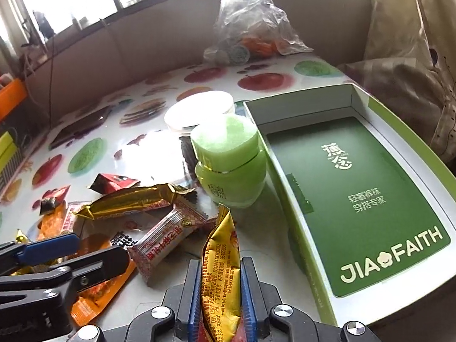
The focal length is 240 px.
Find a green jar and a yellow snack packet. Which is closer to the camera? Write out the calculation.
Green jar: pixel (230, 170), depth ≈ 17.3 cm
Yellow snack packet: pixel (222, 254), depth ≈ 11.6 cm
Depths: 11.6 < 17.3
Answer: yellow snack packet
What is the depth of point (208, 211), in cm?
21.1
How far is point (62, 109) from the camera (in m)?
0.587
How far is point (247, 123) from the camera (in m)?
0.176
